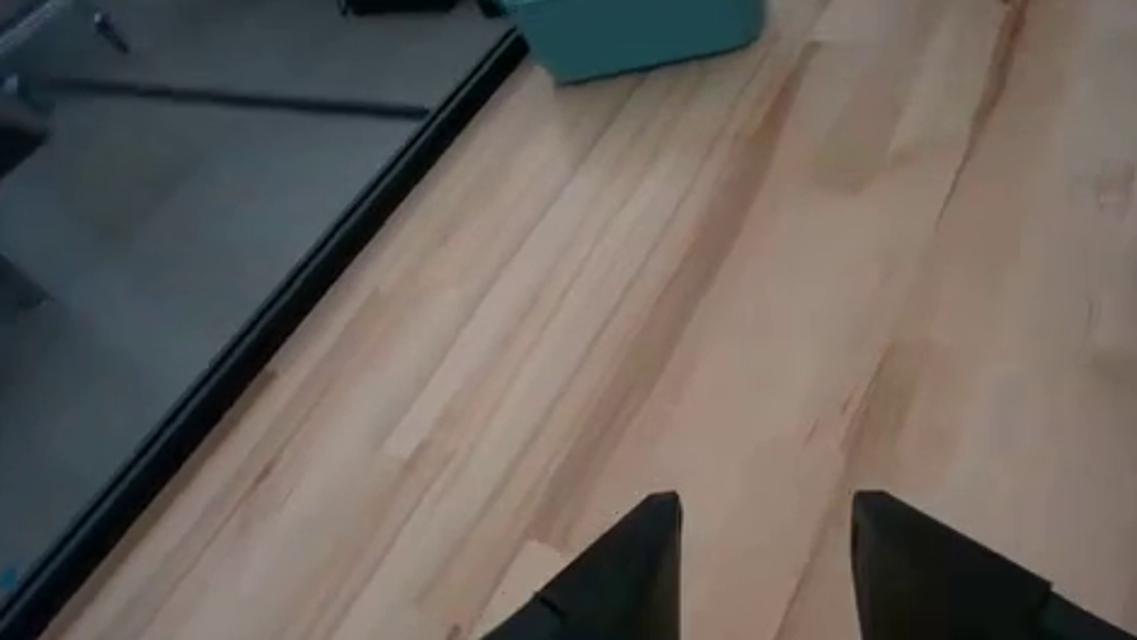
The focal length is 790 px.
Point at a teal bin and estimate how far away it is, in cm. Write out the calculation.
Pixel: (614, 10)
Edge pixels: (510, 16), (764, 16)
Span in the image = 764 - 510 = 254 px
Actual span ≈ 18.7 cm
Depth = focal length · actual span / span in the image = 790 · 18.7 / 254 = 58.2 cm
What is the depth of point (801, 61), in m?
0.564
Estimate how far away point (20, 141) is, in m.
2.934
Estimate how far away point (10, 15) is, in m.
3.082
